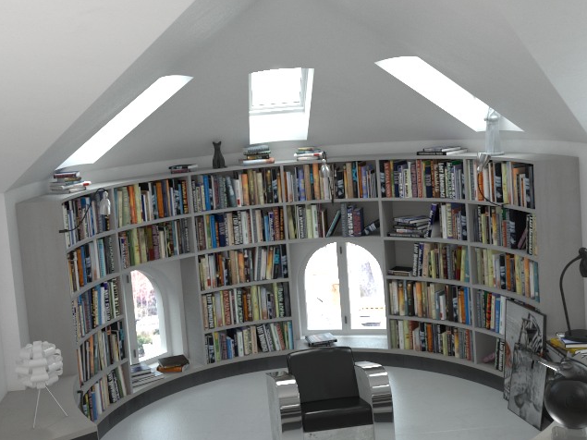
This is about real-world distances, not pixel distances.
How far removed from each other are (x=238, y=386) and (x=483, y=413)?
2279 millimetres

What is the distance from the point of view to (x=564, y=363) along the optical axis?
497 centimetres

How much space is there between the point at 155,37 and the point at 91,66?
1.41 feet

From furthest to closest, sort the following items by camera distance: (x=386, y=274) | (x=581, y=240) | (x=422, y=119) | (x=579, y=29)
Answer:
(x=386, y=274) → (x=422, y=119) → (x=581, y=240) → (x=579, y=29)

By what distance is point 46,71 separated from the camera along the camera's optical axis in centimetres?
405

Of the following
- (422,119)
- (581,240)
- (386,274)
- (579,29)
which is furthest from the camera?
(386,274)

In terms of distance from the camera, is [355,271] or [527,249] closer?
[527,249]

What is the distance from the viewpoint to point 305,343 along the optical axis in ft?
27.8

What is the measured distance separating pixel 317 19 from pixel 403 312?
3072mm

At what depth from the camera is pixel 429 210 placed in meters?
8.00

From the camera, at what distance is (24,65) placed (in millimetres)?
3954

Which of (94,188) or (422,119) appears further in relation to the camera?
(422,119)

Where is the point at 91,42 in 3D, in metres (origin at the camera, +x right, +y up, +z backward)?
(-0.96, 0.85, -3.81)

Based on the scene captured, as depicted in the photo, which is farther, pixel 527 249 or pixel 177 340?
pixel 177 340

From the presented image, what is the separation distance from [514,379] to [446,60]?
272 cm

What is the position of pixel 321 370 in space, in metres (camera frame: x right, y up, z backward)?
(0.21, -1.15, -6.42)

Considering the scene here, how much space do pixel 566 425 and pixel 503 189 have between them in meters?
2.51

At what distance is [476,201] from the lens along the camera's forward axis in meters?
7.25

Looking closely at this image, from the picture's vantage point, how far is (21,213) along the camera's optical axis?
6121 millimetres

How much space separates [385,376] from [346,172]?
8.31ft

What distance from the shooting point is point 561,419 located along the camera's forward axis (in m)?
4.95

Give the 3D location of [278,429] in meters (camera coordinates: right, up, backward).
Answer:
(-0.11, -1.52, -6.06)

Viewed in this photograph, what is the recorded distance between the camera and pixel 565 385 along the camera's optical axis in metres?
4.94
